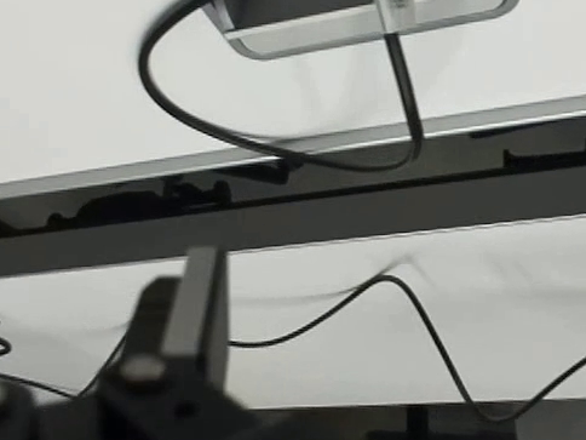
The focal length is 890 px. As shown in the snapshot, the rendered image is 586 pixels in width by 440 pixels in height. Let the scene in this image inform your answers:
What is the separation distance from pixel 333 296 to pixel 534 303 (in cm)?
20.1

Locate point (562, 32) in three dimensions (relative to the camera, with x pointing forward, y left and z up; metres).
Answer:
(0.480, -0.147, 0.103)

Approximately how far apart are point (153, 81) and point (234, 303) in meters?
0.42

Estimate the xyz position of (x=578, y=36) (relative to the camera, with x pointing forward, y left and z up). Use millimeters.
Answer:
(484, -157, 101)

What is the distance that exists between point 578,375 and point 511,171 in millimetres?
527

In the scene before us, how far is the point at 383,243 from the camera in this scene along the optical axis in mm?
755

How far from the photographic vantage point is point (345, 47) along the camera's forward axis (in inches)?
19.84

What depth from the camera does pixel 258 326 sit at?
0.99 metres

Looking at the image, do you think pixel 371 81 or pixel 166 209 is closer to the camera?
pixel 371 81

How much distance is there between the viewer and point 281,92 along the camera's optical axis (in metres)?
0.55

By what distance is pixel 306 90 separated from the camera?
54.7cm

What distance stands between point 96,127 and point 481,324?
52.6cm

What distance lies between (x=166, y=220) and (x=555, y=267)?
35.5 cm

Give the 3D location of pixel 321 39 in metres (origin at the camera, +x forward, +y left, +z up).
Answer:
(0.490, -0.016, 0.101)

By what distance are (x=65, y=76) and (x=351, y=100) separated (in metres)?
0.18

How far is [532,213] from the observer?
697 millimetres

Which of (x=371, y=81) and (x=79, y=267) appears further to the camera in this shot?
(x=79, y=267)

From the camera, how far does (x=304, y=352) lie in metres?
1.09

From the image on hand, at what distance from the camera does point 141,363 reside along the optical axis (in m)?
0.12

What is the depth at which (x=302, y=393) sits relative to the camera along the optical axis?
1.30m
